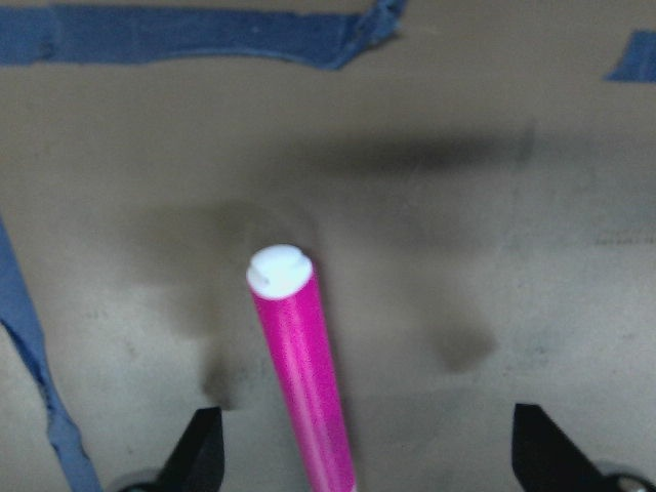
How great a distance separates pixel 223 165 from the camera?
10.1 cm

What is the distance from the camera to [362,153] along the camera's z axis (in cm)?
10.3

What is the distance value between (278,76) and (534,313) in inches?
3.77

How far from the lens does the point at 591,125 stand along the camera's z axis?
0.104 metres

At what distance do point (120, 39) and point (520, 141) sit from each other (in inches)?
3.29

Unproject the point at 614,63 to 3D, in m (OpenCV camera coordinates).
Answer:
(0.058, -0.037, 0.097)

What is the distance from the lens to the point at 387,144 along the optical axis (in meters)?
0.102

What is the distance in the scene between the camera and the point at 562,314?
136mm

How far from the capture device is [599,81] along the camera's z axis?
0.099m

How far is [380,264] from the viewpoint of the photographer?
0.120 meters

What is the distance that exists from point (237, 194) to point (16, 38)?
4.9cm

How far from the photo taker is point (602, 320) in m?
0.139

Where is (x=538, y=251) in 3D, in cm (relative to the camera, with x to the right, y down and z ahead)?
(5.3, 0.2, 12.3)

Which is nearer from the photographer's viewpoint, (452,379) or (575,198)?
(575,198)

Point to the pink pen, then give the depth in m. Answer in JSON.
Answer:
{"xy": [298, 369], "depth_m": 0.120}

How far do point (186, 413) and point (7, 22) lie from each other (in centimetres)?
11.0

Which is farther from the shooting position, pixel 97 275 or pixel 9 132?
pixel 97 275
